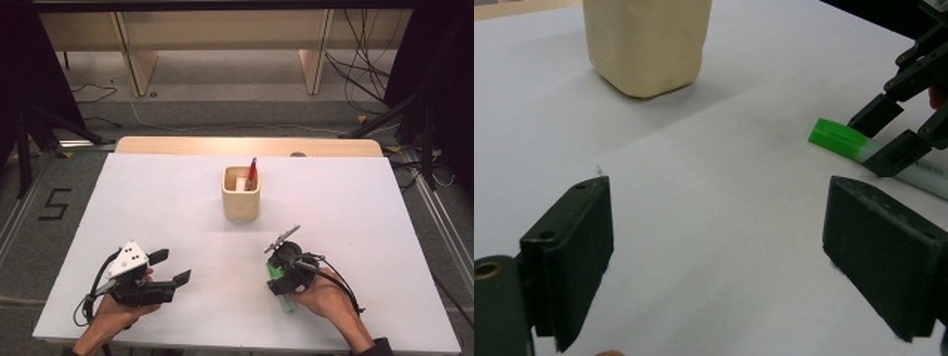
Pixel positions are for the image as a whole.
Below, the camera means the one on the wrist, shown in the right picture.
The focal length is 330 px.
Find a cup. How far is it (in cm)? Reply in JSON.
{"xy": [644, 38], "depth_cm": 23.8}
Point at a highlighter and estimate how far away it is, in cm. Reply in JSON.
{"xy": [836, 134], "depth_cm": 26.6}
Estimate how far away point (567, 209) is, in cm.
7.8
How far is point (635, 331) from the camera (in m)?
0.15
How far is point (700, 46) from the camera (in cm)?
27.9
